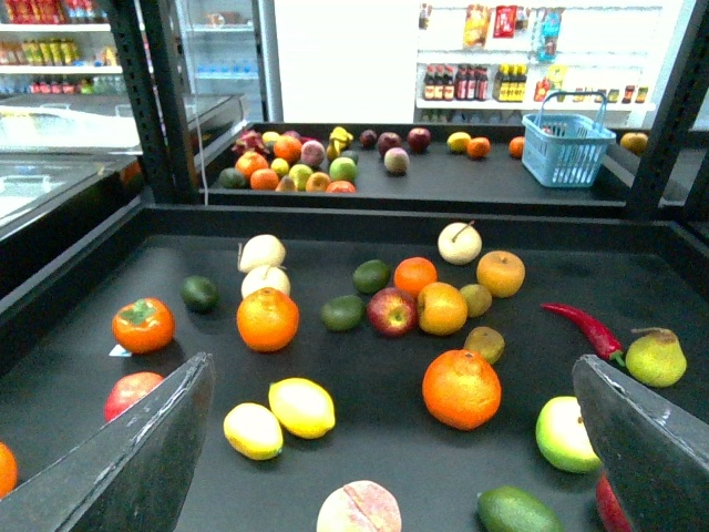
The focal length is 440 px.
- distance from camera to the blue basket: 132.4 centimeters.
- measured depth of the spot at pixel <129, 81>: 91.3 centimeters.
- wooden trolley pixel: No wooden trolley in view.
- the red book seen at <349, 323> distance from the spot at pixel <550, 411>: Not in the image.
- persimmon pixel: <142, 324>
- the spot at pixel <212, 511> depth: 50.8 centimeters.
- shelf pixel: <366, 366>
